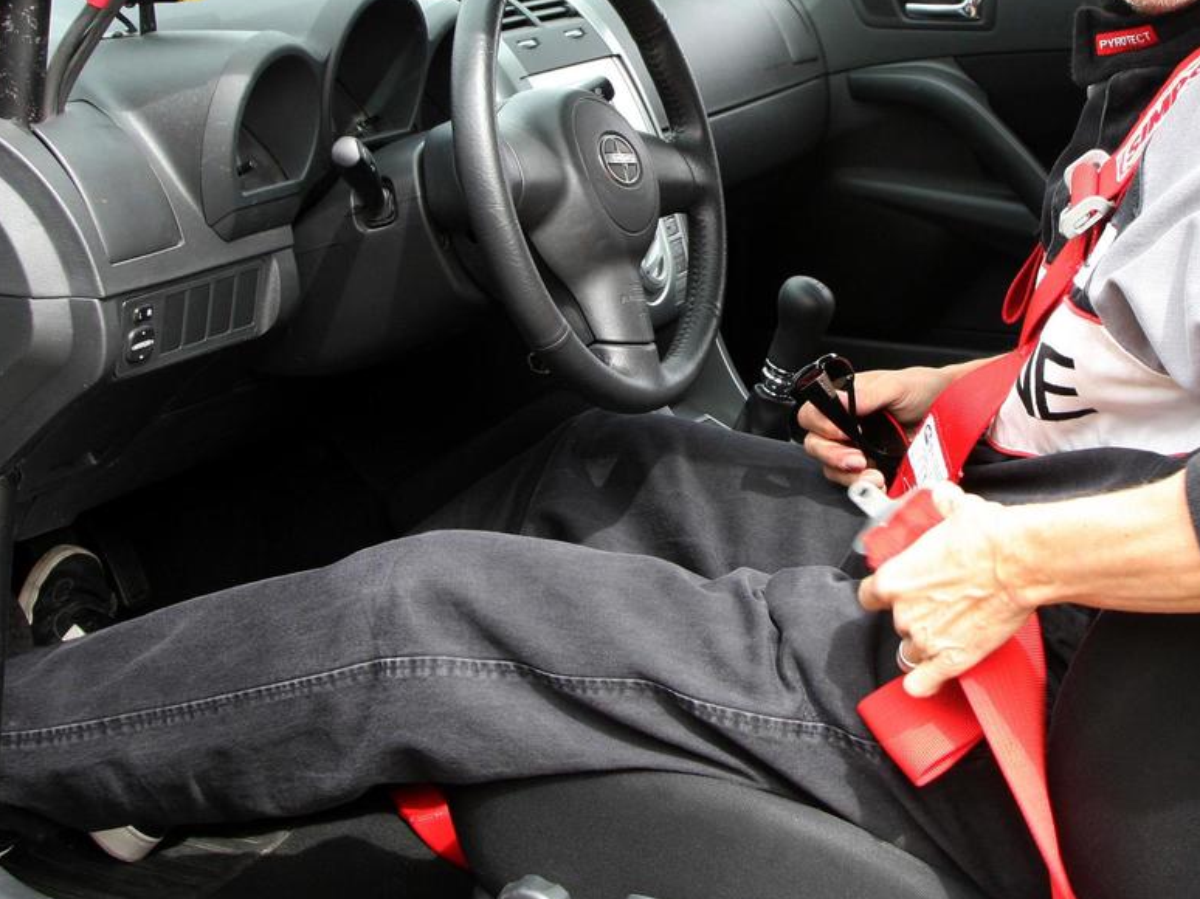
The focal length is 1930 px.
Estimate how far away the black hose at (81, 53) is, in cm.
167.8
